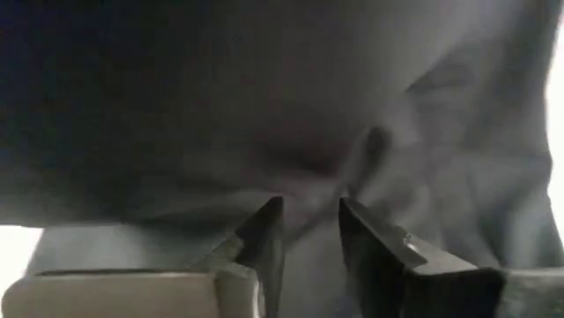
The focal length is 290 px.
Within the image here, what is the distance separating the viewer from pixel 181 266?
154 millimetres

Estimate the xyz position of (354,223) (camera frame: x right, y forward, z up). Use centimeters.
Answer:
(2.1, 8.5, -1.8)

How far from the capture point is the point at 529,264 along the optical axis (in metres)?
0.175

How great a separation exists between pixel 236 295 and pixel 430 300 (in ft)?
0.110

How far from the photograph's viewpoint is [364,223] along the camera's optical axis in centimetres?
7.9

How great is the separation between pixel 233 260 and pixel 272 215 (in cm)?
2.8

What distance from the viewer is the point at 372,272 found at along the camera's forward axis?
7.4 centimetres

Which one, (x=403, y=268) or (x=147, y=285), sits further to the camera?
(x=403, y=268)

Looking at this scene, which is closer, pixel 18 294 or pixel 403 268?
pixel 18 294

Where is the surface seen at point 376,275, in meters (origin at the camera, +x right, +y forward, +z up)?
(0.023, 0.071, -0.028)

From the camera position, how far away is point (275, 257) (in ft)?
0.264

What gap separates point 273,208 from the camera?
0.307ft

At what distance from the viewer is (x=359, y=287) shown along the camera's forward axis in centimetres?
8.3

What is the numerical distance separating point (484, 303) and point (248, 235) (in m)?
0.051

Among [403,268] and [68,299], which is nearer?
[68,299]

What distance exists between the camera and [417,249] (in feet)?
0.215

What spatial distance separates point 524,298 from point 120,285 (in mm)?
51
